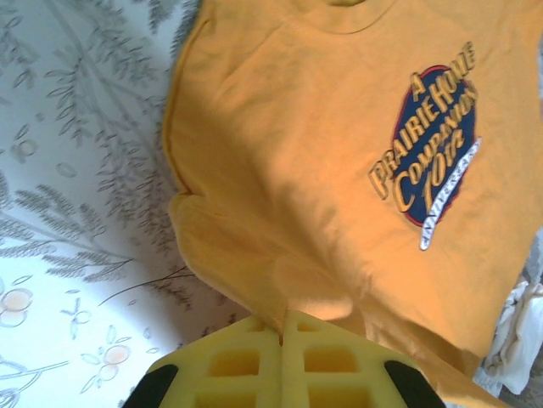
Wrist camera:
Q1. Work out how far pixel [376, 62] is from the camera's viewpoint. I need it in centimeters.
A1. 25.7 centimeters

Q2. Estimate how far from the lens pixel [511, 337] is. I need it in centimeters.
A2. 55.9 centimeters

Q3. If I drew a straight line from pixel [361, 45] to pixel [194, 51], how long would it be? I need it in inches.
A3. 5.3 inches

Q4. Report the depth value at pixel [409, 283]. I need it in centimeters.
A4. 33.9 centimeters

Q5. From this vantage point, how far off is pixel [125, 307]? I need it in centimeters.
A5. 17.5 centimeters

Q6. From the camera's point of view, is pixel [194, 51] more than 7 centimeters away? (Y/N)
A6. Y

